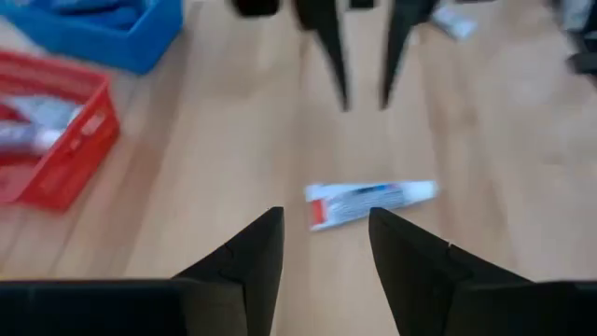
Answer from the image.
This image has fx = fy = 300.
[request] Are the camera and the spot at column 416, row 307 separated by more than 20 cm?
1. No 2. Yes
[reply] 1
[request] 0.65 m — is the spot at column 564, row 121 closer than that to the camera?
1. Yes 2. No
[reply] 1
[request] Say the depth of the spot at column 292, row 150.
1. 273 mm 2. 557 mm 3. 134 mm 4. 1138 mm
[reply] 1
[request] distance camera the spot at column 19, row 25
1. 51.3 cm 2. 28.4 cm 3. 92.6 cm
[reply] 2
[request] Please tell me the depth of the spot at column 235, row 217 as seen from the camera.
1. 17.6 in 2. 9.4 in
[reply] 2
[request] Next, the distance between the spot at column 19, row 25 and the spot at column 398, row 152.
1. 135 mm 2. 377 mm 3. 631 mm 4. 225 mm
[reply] 2
